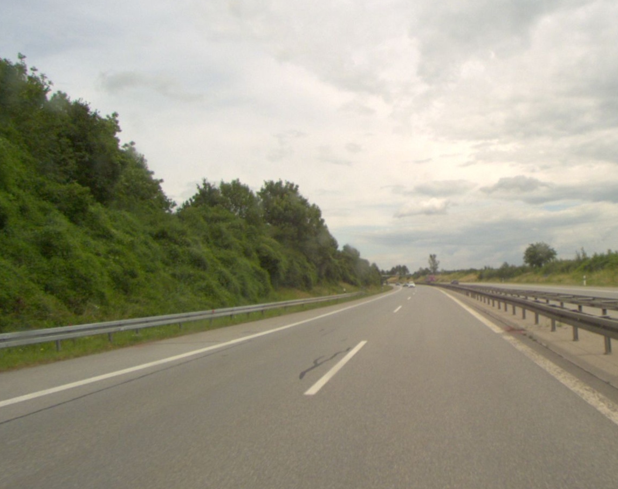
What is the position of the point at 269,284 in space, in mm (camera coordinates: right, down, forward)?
(-2527, 3119, 39333)

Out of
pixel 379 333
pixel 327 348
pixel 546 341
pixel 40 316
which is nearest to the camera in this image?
pixel 546 341

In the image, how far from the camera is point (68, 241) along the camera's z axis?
21.7 meters

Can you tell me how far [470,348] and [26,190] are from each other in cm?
2045

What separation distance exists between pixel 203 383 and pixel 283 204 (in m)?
52.4

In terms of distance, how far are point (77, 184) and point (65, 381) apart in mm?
23456

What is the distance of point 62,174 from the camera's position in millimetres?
29341

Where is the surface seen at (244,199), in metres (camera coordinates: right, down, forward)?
(-5.08, -3.84, 47.49)

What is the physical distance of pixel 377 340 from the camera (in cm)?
1353

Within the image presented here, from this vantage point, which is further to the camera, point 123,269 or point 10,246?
point 123,269

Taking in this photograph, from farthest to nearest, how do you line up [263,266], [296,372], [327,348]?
[263,266], [327,348], [296,372]

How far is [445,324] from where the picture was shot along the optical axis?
16575 mm

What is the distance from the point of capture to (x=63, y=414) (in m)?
7.61

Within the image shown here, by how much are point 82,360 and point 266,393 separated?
7.60 metres

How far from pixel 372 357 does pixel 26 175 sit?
1923 cm

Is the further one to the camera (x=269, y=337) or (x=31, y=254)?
(x=31, y=254)

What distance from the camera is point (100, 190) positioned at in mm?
31728

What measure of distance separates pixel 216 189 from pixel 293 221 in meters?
16.8

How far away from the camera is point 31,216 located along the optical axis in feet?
75.0

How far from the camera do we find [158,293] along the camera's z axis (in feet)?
83.9

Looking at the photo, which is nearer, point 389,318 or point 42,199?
point 389,318

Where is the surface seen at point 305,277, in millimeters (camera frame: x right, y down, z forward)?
(228, 3795, 55965)

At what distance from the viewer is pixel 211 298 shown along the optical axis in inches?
1201
